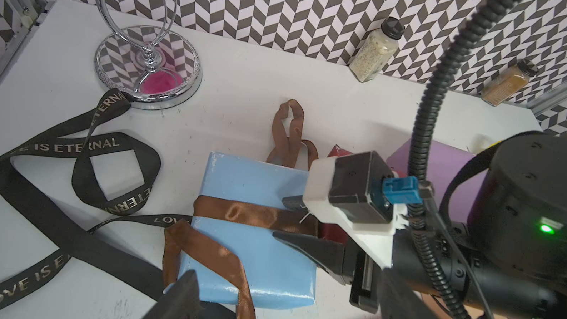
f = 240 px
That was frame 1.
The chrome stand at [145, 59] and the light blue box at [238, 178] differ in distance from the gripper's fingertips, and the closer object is the light blue box.
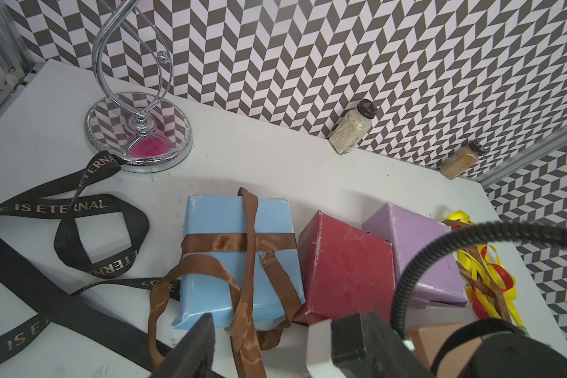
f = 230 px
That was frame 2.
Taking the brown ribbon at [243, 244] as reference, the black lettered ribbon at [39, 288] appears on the left side in the photo.
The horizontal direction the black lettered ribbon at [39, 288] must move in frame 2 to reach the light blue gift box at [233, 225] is right.
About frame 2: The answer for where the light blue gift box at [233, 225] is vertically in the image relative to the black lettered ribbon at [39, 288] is up.
